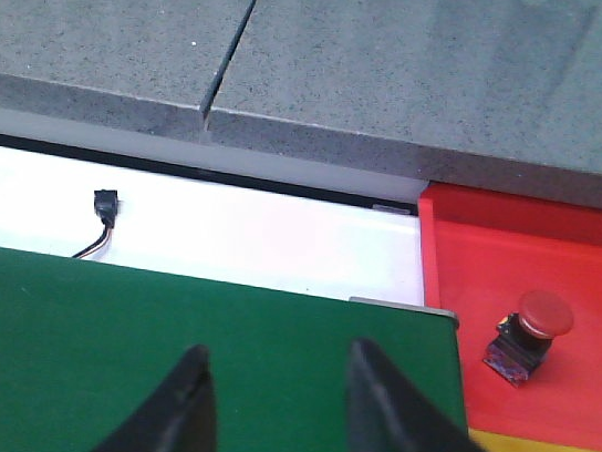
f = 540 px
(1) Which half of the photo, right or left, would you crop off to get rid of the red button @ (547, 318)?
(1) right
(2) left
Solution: 1
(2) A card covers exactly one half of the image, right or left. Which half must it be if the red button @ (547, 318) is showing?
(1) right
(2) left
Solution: 2
